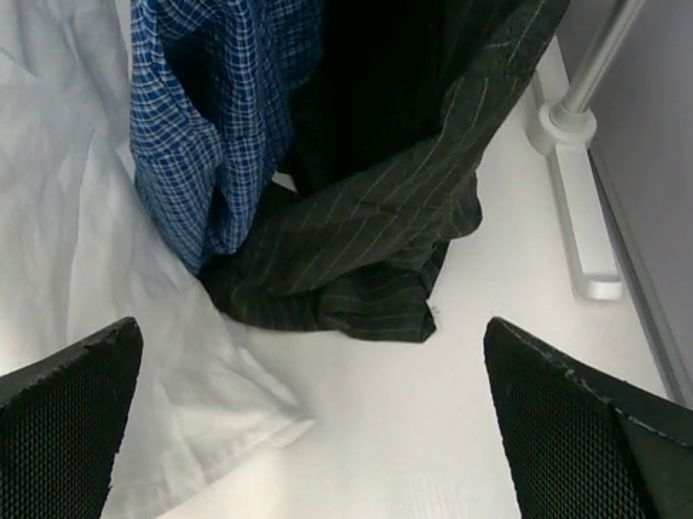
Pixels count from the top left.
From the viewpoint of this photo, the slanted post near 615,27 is 446 millimetres away.
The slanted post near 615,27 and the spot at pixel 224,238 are 350 millimetres apart.
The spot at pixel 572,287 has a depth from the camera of 479 millimetres.
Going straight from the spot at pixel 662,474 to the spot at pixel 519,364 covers 53 millimetres.
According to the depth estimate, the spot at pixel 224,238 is 355 millimetres from the camera.
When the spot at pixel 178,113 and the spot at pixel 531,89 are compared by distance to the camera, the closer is the spot at pixel 178,113.
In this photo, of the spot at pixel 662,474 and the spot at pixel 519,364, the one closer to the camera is the spot at pixel 662,474.
